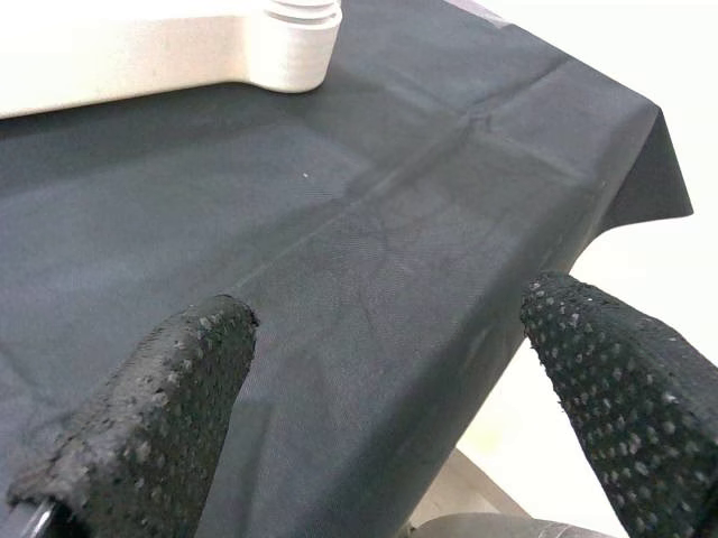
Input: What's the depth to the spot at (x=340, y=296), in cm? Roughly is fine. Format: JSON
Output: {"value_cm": 19}
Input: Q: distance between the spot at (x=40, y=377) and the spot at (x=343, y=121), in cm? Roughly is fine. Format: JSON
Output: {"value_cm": 20}
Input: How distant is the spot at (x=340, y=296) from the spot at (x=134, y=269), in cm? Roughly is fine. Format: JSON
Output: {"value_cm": 8}
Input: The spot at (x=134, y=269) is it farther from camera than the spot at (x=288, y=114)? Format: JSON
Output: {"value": false}
